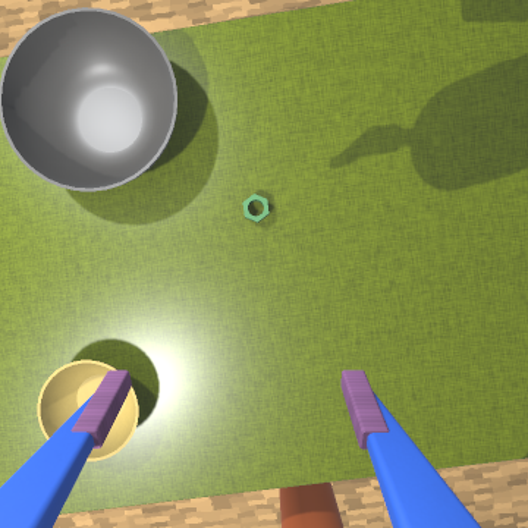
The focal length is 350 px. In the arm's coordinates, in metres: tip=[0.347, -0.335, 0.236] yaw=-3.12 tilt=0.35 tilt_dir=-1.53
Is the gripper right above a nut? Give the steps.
Nut: pixel (258, 200)
Going straight down, the gripper lands at: (254, 295)
Error right in the image ≈ 0.005 m
Error up in the image ≈ 0.101 m
Image right, in the arm's axes = (cos(yaw), sin(yaw)) = (cos(-3.12), sin(-3.12)) = (-1.000, -0.022)
Image up, in the arm's axes = (-sin(yaw), cos(yaw)) = (0.022, -1.000)
Move = error right × image right + error up × image up = 0.005 × (-1.000, -0.022) + 0.101 × (0.022, -1.000) = (-0.003, -0.101) m
New position = tip + move = (0.347, -0.335) + (-0.003, -0.101) = (0.344, -0.436) m
Distance to move = √((-0.003)² + (-0.101)²) = 0.101 m
Lined up (within 0.02 m)? 0.101 ≥ 0.02, so no
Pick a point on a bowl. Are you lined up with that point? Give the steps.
Bowl: pixel (74, 393)
Going straight down, the gripper lands at: (254, 295)
Error right in the image ≈ -0.199 m
Error up in the image ≈ -0.106 m
Image right, in the arm's axes = (cos(yaw), sin(yaw)) = (cos(-3.12), sin(-3.12)) = (-1.000, -0.022)
Image up, in the arm's axes = (-sin(yaw), cos(yaw)) = (0.022, -1.000)
Move = error right × image right + error up × image up = -0.199 × (-1.000, -0.022) + (-0.106) × (0.022, -1.000) = (0.197, 0.110) m
New position = tip + move = (0.347, -0.335) + (0.197, 0.110) = (0.544, -0.225) m
Distance to move = √(0.197² + 0.110²) = 0.226 m
Lined up (within 0.02 m)? 0.226 ≥ 0.02, so no
